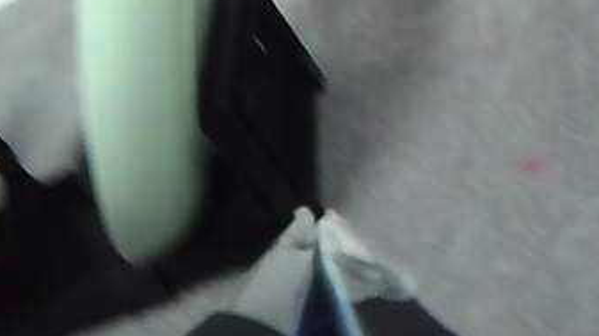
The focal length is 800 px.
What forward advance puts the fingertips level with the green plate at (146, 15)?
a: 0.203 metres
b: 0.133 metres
b
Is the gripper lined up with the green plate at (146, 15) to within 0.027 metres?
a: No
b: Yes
a
